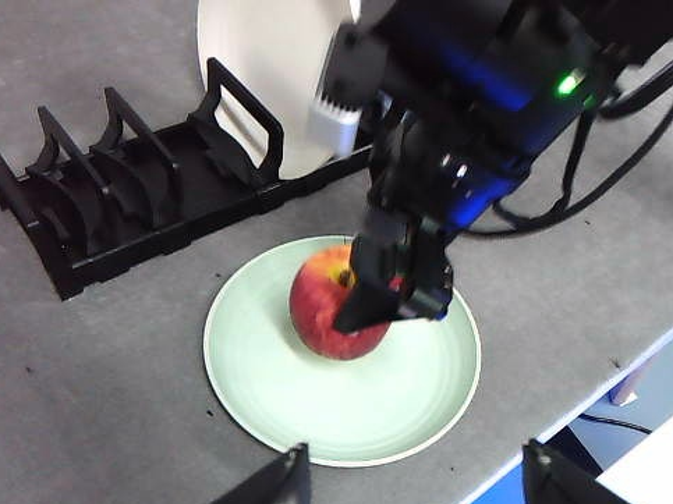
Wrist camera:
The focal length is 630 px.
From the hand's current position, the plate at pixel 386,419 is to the left.
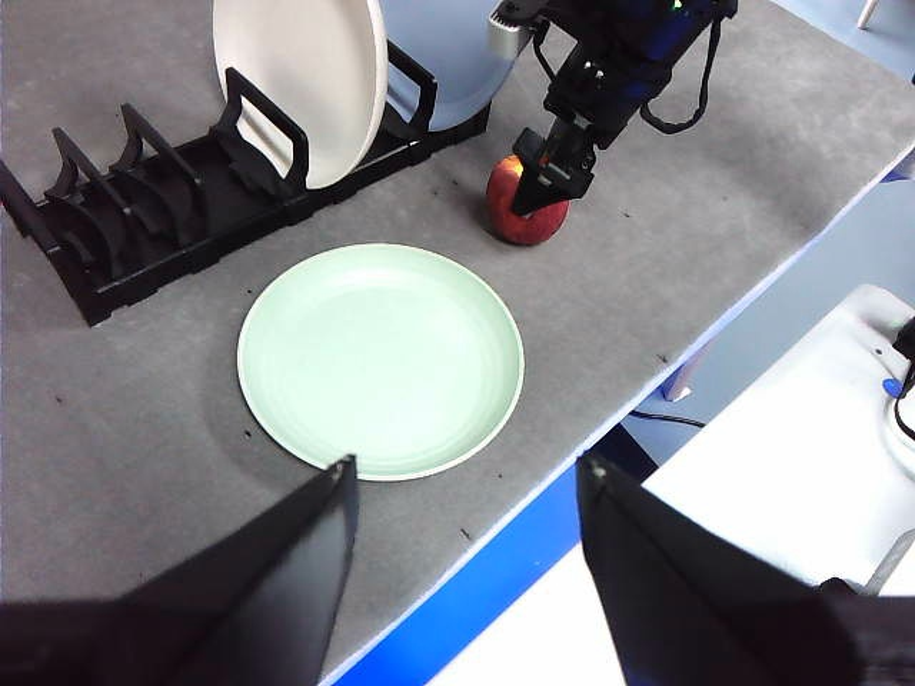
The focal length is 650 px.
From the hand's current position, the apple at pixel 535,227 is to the right.
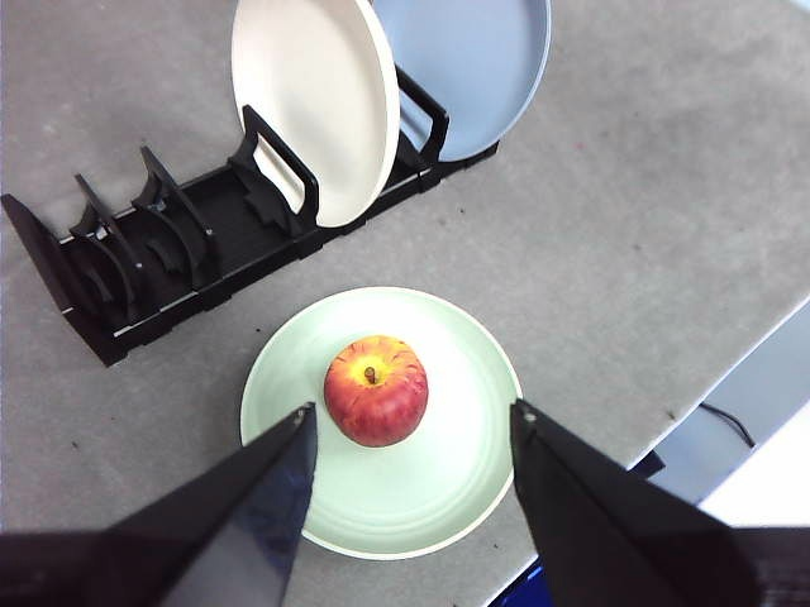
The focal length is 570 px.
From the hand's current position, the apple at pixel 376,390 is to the left.
